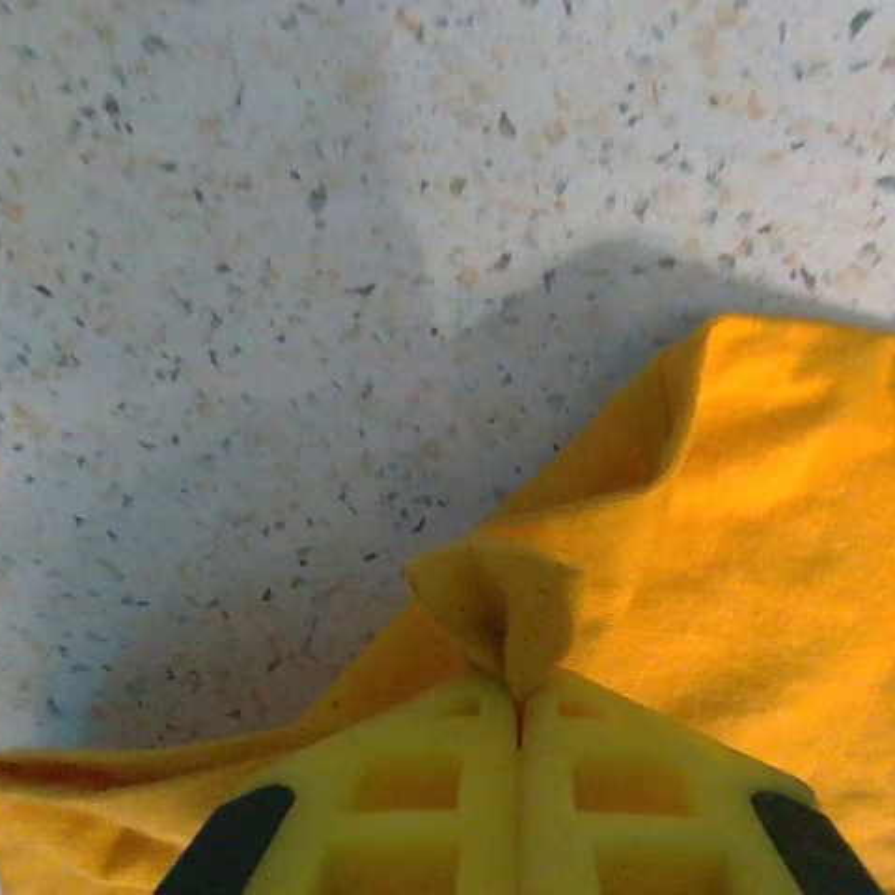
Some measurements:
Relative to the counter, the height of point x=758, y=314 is 0 mm.
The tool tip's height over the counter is 41 mm.
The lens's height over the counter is 126 mm.
